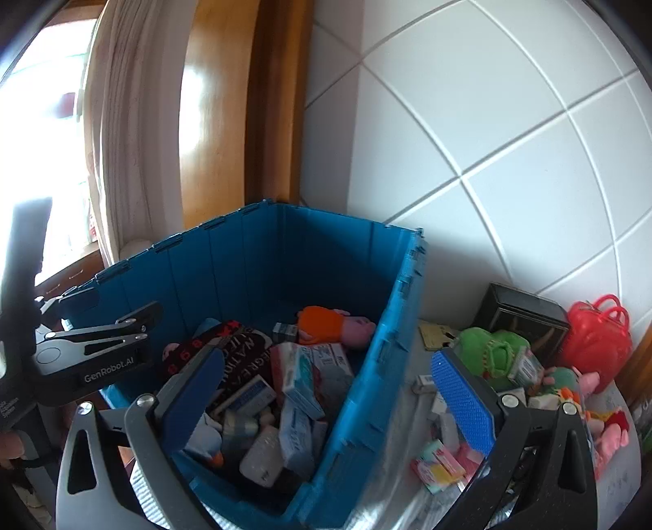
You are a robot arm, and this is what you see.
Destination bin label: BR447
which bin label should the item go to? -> It should go to the bin labelled BR447.
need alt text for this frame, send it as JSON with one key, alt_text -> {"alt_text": "Wrist-camera view of a black gripper over a blue crate of mixed small items, with toys and small boxes on a surface to the right"}
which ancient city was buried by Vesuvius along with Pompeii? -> Herculaneum
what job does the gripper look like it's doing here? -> It looks like it's sorting or moving small items between a bin and the surface beside it.
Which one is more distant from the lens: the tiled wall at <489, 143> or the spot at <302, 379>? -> tiled wall
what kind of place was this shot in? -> It's an indoor spot by a curtained window, with a white wall marked by curved diamond-like lines.
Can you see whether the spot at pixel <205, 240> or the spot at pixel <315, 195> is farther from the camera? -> spot at pixel <315, 195>
